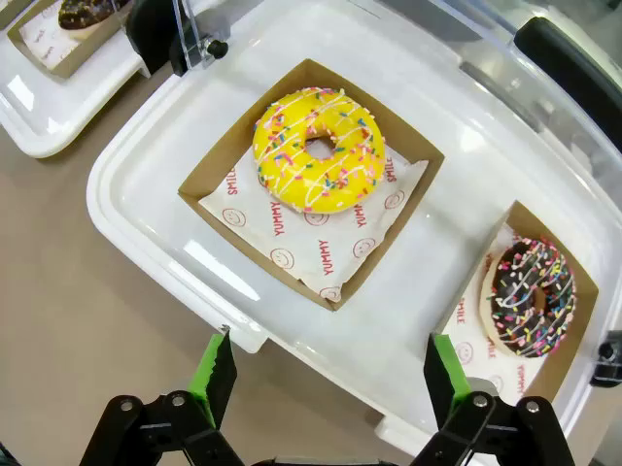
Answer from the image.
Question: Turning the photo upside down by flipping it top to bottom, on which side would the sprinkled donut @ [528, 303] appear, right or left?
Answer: right

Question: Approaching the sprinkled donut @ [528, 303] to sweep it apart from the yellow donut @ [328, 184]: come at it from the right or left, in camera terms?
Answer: left

